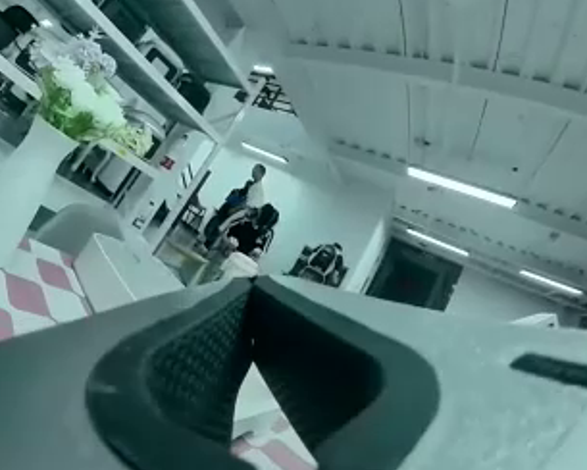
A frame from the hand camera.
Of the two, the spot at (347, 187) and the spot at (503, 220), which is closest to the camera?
That would be the spot at (503, 220).
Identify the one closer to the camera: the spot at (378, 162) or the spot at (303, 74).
The spot at (303, 74) is in front.
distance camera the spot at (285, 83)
Estimated at 309 centimetres.
